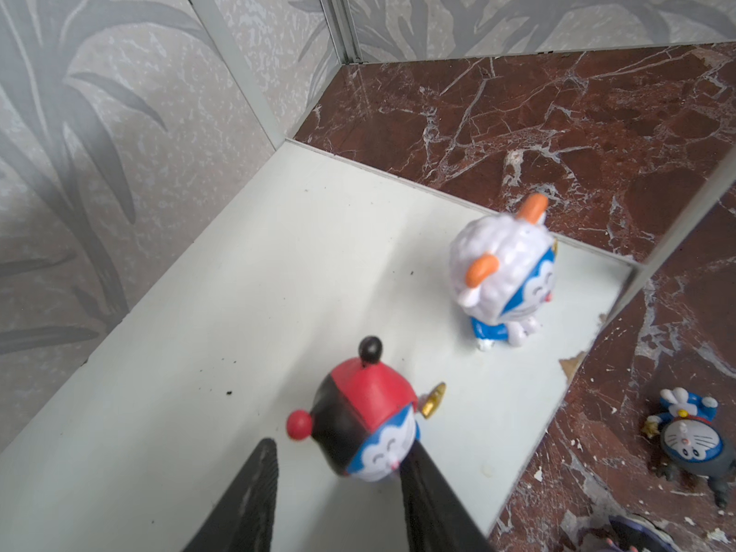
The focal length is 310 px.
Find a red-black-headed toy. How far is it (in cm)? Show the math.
Pixel: (360, 424)
Edges: (325, 378), (412, 445)
Span in pixels = sqrt((412 - 325)**2 + (445 - 378)**2) = 110 px
True span ~ 2.7 cm
Depth = focal length * true span / span in pixels = 310 * 2.7 / 110 = 7.6 cm
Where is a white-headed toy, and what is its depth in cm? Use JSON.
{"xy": [503, 252], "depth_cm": 8.1}
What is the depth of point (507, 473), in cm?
9.5
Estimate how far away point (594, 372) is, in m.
0.233
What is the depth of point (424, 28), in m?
0.523
